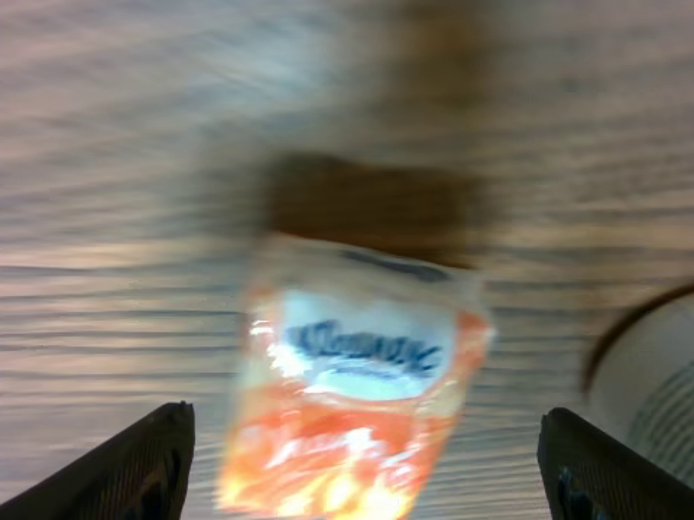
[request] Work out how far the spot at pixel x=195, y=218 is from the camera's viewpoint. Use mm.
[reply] 113 millimetres
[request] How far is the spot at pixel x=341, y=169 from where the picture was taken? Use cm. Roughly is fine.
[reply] 11 centimetres
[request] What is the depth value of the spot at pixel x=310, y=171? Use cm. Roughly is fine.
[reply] 11 centimetres
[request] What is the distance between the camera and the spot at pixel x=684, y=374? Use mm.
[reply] 104 millimetres
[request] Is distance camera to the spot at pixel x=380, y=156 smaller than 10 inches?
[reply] yep
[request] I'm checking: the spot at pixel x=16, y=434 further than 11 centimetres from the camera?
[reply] yep
